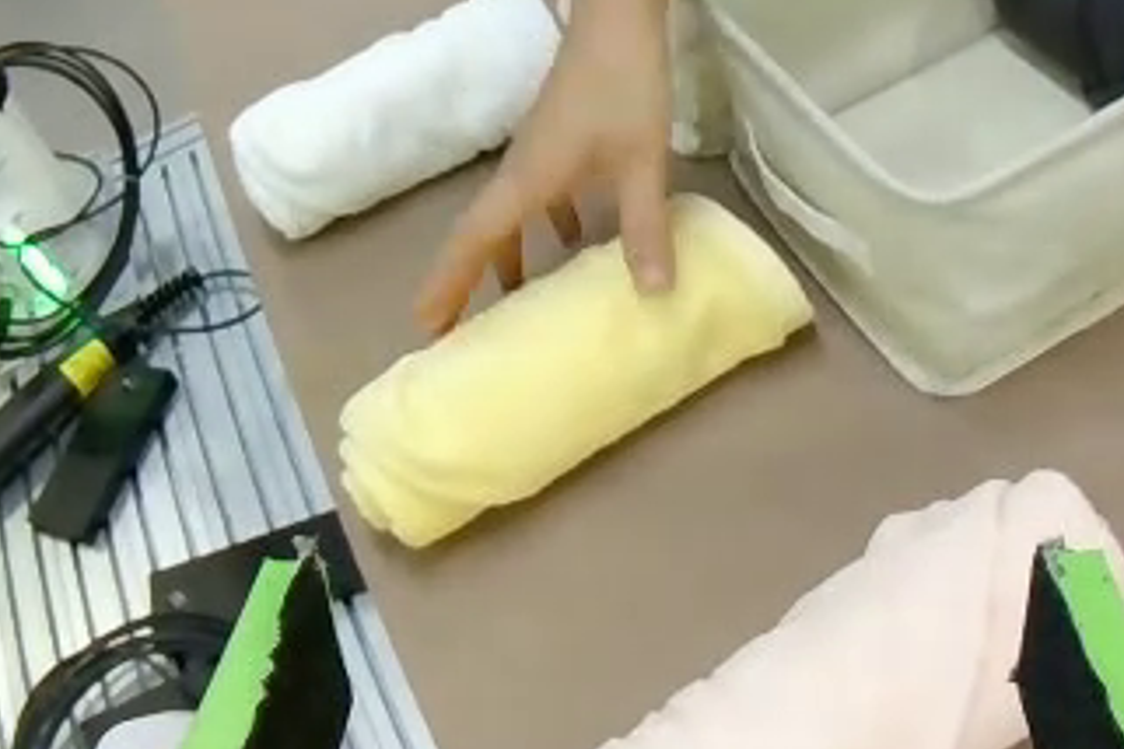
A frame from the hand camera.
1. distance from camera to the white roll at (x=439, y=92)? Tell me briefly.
29.0 inches from the camera.
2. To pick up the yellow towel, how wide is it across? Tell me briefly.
Somewhere near 3.2 inches.
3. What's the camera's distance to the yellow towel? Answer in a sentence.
The camera is 21.9 inches from the yellow towel.
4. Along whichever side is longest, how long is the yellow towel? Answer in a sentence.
That's around 9.0 inches.
